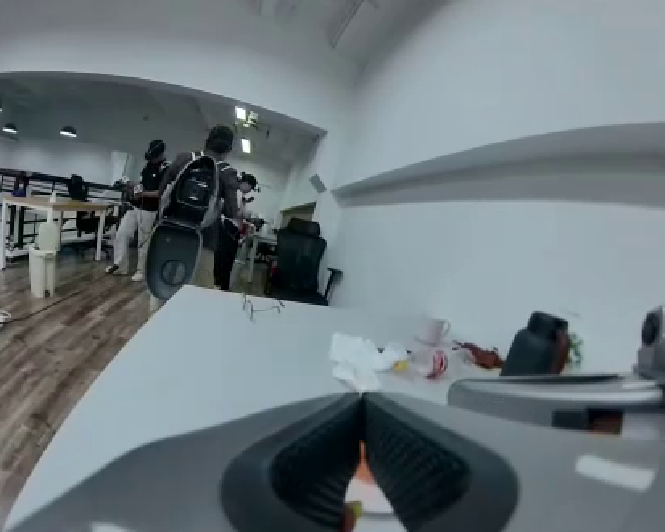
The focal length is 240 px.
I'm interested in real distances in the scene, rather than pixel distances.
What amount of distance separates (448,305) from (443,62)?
1.274m

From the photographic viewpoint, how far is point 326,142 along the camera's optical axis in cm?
232.4

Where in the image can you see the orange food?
(361, 471)

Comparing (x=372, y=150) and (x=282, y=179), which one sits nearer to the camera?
(x=372, y=150)

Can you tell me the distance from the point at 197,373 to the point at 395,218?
53.56 inches

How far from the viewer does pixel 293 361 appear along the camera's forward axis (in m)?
0.458

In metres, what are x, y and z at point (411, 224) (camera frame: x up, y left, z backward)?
(0.232, -0.438, -1.300)

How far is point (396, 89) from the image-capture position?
56.79 inches

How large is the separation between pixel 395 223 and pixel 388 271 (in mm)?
307

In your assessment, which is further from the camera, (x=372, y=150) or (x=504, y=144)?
(x=372, y=150)

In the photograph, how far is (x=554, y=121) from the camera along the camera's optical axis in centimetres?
47.9

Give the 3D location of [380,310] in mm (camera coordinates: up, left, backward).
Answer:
(-266, -287, -1414)

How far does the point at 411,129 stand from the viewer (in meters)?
1.191

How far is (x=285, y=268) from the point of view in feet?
7.014

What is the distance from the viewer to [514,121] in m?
0.613

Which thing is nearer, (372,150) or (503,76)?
(503,76)

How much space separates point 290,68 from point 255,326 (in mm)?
2603

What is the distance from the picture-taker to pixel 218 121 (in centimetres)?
417.2
